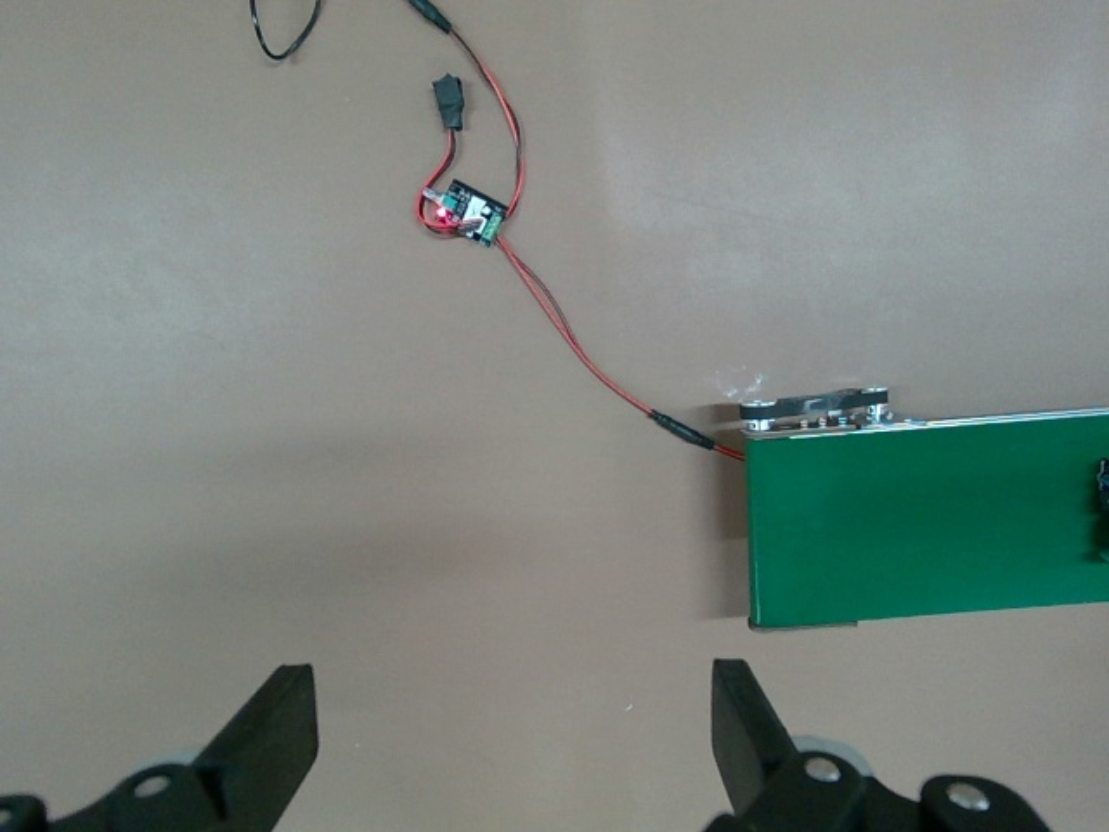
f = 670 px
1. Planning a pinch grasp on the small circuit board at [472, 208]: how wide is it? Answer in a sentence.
From the image, the width of the small circuit board at [472, 208] is estimated at 3.4 cm.
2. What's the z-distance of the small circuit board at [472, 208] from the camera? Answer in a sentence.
Along the camera's viewing axis, the small circuit board at [472, 208] is 52.5 cm out.
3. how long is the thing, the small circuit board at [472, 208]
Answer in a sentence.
The span of the small circuit board at [472, 208] along its longest direction is 5.0 cm.
